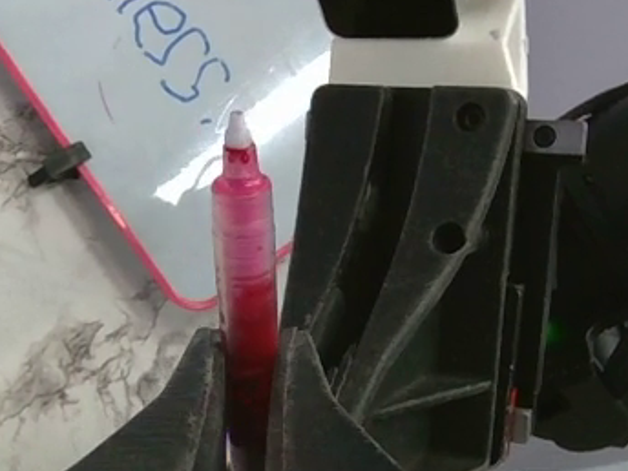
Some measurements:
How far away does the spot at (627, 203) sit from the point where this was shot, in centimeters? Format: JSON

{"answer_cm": 27}

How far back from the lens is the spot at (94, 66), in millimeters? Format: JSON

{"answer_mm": 528}

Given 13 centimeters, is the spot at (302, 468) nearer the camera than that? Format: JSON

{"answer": true}

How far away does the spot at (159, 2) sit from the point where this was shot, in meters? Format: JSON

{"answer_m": 0.54}

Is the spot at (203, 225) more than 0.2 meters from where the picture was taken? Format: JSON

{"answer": true}

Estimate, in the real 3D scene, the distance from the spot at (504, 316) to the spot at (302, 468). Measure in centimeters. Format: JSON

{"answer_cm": 13}

